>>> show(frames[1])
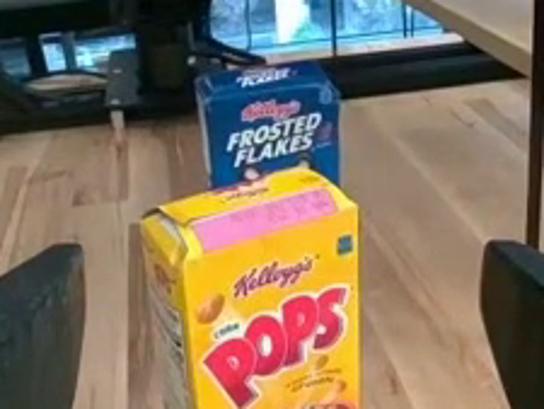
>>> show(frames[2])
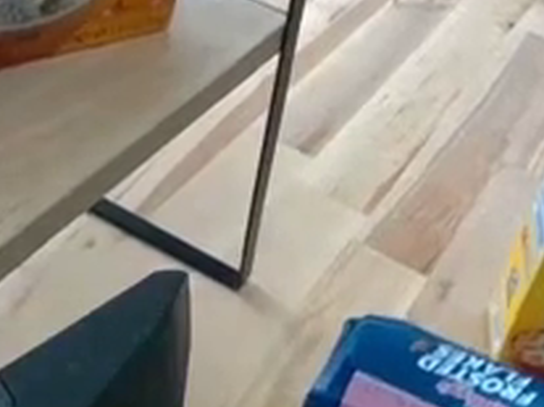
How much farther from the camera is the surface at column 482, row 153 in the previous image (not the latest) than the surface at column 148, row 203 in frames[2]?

0.195 meters

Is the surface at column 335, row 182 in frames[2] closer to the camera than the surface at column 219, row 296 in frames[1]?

no

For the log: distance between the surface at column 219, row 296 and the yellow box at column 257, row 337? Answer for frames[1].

0.026 meters

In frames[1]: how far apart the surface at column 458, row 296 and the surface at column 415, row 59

0.420 meters

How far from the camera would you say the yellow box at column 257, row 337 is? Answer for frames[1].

0.292 meters

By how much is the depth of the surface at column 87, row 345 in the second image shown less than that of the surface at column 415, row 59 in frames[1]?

0.736 meters

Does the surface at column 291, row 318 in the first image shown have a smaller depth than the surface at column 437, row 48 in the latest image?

yes

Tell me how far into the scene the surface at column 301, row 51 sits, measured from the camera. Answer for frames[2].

0.569 meters

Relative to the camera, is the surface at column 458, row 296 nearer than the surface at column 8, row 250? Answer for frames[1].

yes

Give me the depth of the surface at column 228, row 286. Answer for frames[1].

0.277 meters

